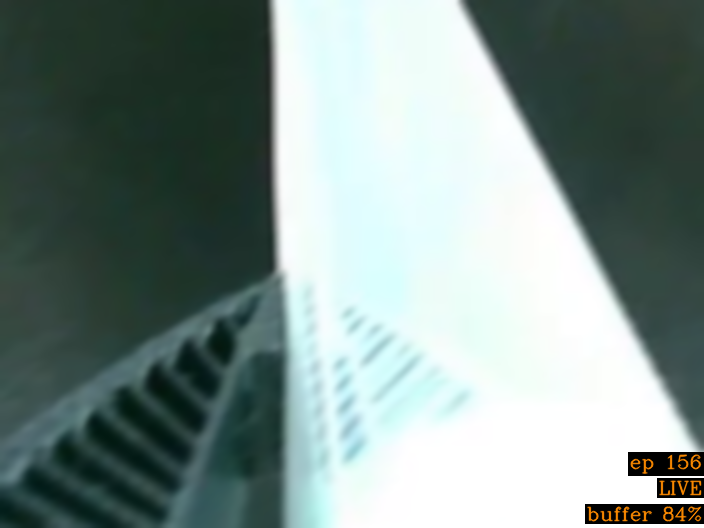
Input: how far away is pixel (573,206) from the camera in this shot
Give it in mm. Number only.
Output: 301
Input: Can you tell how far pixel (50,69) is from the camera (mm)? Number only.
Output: 276
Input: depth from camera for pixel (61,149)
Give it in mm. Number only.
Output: 278
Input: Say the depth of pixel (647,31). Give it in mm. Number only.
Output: 302
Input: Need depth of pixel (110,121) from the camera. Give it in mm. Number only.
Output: 280
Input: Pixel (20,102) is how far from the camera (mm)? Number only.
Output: 275
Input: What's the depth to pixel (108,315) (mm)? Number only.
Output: 284
